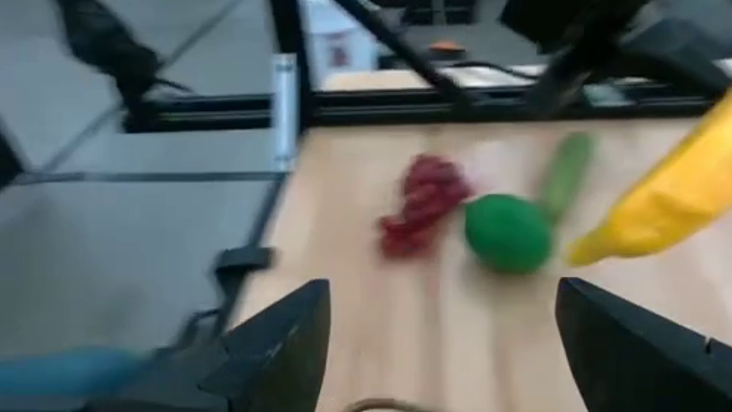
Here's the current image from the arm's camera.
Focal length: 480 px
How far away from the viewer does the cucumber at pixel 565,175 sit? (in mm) 493 millimetres
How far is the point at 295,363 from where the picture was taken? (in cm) 8.0 centimetres
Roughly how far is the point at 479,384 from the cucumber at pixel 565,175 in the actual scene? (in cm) 25.1 centimetres
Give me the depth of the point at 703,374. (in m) 0.059 metres
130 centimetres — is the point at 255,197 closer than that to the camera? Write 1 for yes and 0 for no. 0
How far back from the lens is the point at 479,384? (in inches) 13.8 inches
